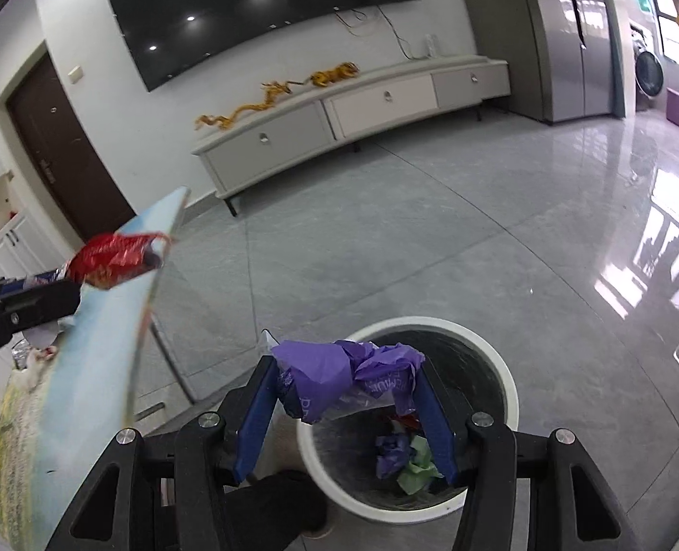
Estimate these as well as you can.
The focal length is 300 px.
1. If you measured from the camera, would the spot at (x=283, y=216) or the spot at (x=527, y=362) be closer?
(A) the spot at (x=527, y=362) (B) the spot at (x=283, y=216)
A
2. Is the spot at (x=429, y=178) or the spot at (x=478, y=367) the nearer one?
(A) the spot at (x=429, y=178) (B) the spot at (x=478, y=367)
B
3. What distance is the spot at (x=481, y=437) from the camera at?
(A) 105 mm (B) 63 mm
B
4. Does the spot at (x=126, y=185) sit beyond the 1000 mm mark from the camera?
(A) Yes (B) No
A
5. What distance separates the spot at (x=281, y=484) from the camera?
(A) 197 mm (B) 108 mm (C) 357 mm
C
